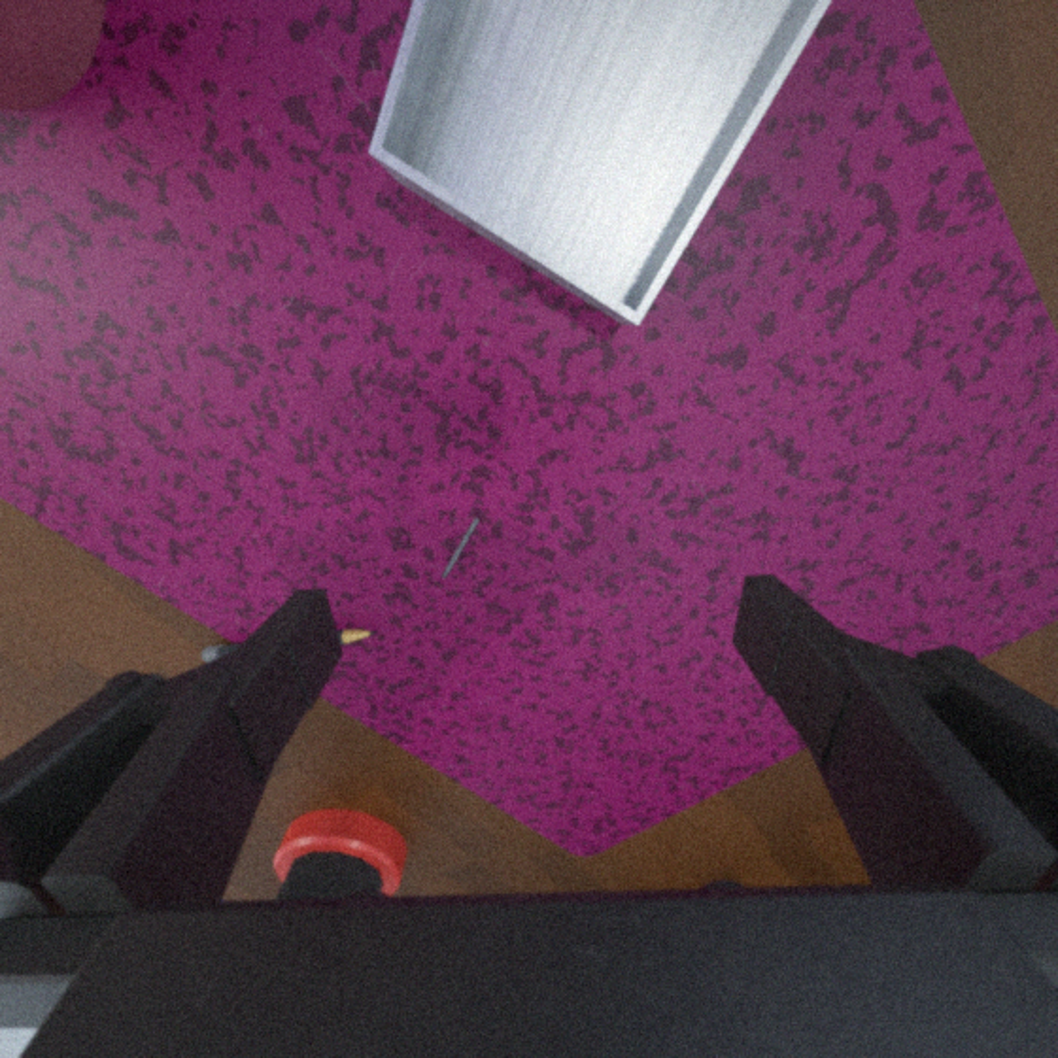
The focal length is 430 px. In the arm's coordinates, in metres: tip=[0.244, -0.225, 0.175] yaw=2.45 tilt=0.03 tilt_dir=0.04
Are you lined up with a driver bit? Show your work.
Driver bit: pixel (460, 548)
Where the gripper would land: (536, 487)
Error right in the picture ≈ -0.038 m
Error up in the picture ≈ -0.030 m
Picture right, in the arm's axes = (cos(yaw), sin(yaw)) = (cos(2.45), sin(2.45)) = (-0.770, 0.638)
Picture up, in the arm's axes = (-sin(yaw), cos(yaw)) = (-0.638, -0.770)
Move = error right × picture right + error up × picture up = -0.038 × (-0.770, 0.638) + (-0.030) × (-0.638, -0.770) = (0.048, -0.001) m
Goal = tip + move = (0.244, -0.225) + (0.048, -0.001) = (0.292, -0.226) m
Distance to move = √(0.048² + (-0.001)²) = 0.048 m
Lined up (within 0.02 m)? 0.048 ≥ 0.02, so no
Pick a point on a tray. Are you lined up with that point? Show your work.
Tray: pixel (584, 125)
Where the gripper would land: (536, 487)
Error right in the picture ≈ 0.018 m
Error up in the picture ≈ 0.125 m
Picture right, in the arm's axes = (cos(yaw), sin(yaw)) = (cos(2.45), sin(2.45)) = (-0.770, 0.638)
Picture up, in the arm's axes = (-sin(yaw), cos(yaw)) = (-0.638, -0.770)
Move = error right × picture right + error up × picture up = 0.018 × (-0.770, 0.638) + 0.125 × (-0.638, -0.770) = (-0.094, -0.085) m
Goal = tip + move = (0.244, -0.225) + (-0.094, -0.085) = (0.150, -0.310) m
Distance to move = √((-0.094)² + (-0.085)²) = 0.127 m
Lined up (within 0.02 m)? 0.127 ≥ 0.02, so no
